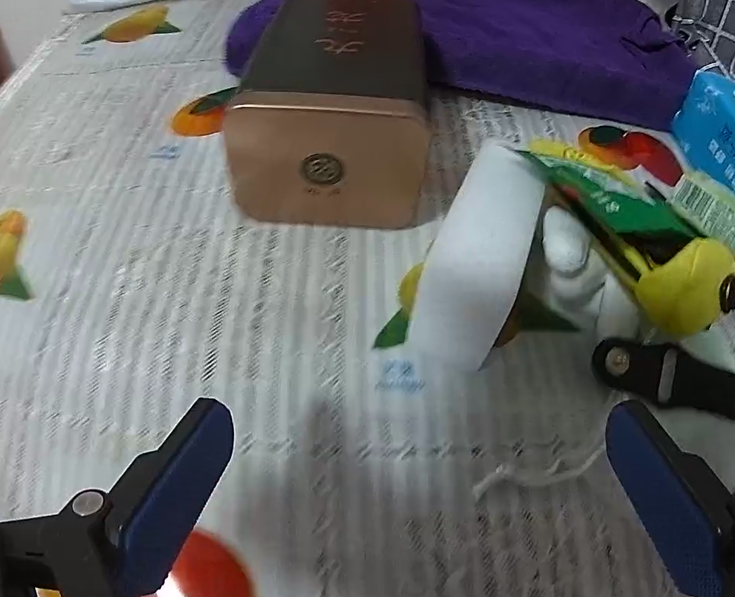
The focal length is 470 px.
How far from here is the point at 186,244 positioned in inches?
7.79

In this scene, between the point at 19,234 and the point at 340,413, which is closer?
the point at 340,413

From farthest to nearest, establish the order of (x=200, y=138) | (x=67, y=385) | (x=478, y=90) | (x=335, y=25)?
(x=478, y=90), (x=200, y=138), (x=335, y=25), (x=67, y=385)

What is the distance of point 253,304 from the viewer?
0.184 m

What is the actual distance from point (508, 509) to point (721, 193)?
0.181 m

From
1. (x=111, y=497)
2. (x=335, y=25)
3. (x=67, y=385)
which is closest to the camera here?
(x=111, y=497)

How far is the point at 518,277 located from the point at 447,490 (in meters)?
0.075

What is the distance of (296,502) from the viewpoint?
144mm

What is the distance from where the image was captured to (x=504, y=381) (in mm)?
171

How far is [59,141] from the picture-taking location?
23.3cm

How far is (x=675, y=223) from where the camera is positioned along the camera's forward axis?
154 mm

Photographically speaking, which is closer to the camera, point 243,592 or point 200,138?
point 243,592

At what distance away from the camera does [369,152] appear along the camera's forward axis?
0.567ft

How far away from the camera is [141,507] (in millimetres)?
72

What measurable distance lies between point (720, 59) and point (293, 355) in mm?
502

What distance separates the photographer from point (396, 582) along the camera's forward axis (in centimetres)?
13.1

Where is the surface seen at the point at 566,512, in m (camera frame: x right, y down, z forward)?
(0.068, 0.078, 0.144)

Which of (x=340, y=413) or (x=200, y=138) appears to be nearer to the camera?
(x=340, y=413)

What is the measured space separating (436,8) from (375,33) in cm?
20.2

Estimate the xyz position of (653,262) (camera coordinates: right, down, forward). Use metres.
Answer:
(0.102, -0.012, 0.146)

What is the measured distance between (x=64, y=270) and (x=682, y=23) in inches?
20.90

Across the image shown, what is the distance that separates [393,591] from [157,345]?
0.403 feet

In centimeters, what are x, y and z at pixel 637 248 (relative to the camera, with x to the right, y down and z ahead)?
(9.5, -1.7, 14.6)
